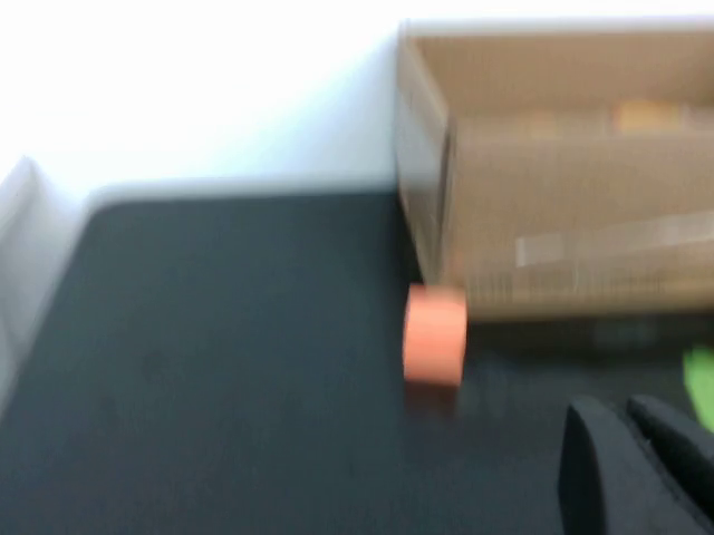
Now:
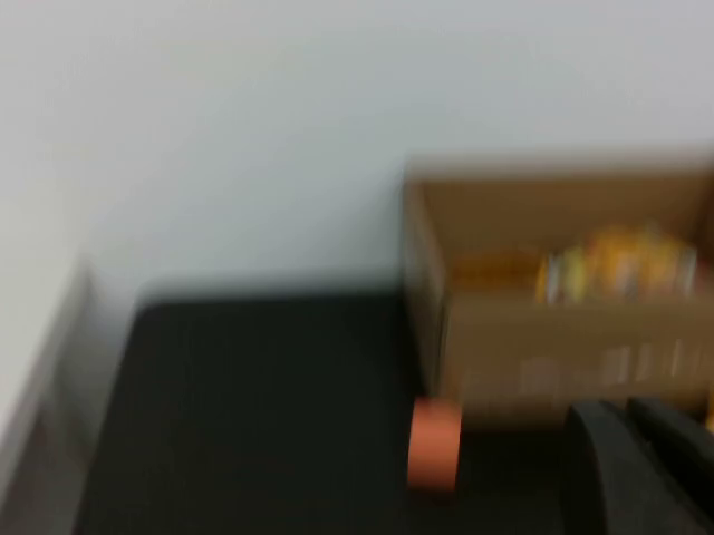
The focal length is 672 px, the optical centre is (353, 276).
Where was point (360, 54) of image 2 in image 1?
out of view
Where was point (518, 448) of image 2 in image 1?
[535, 341]
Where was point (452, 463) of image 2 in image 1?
[457, 353]
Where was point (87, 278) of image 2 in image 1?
[30, 180]
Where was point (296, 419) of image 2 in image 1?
[270, 313]
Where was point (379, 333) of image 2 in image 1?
[370, 232]
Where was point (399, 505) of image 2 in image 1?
[394, 398]
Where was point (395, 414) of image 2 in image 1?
[388, 308]
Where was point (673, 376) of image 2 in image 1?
out of view
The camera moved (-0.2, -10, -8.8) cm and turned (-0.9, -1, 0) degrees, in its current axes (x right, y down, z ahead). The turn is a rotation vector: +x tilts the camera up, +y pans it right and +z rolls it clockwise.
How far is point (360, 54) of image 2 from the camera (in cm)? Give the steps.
Same point in image 1: out of view, so can't triangulate
Depth by eye ≈ 58.8 cm
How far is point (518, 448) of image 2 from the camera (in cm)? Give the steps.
Same point in image 1: (535, 341)
Lens distortion: small
Without the rotation = (535, 341) rotated by (0.9, 1, 0) degrees = (547, 331)
Shift in y = 331 - 448 = -117 px
Pixels from centre = 331 - 276 = 55 px
Depth = (focal length × move down - pixels from centre × move ahead) / shift = (672 × (-10) - 55 × (-8.8)) / (-117) = (-6720 - (-484)) / (-117) = -6236 / (-117) = 53.3 cm
